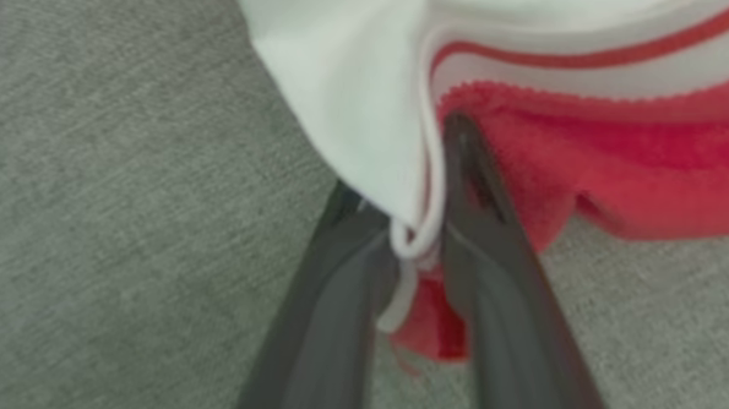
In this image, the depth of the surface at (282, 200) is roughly 11.0 cm.
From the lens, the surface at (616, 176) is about 10.3 cm away.
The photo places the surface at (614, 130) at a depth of 10.1 cm.
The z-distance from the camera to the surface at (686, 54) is 9.3 cm.
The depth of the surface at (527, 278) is 7.2 cm.
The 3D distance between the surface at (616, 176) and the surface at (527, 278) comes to 4.1 cm.
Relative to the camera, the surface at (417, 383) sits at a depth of 11.9 cm.
